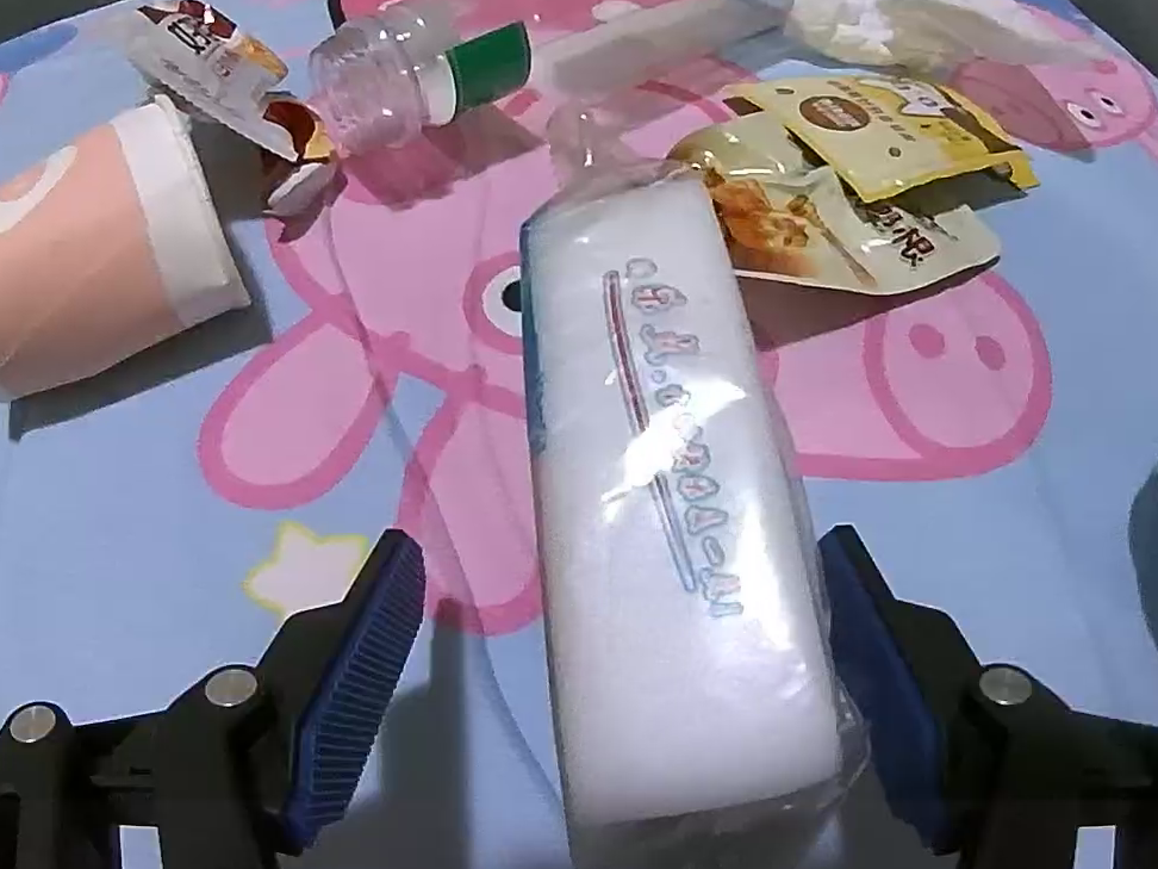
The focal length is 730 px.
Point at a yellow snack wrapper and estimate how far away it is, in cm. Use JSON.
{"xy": [888, 136], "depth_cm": 21.3}
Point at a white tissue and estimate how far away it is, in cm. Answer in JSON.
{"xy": [689, 669], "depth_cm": 9.4}
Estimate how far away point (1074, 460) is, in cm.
16.5
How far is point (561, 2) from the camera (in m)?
0.201
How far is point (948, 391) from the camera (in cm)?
17.6
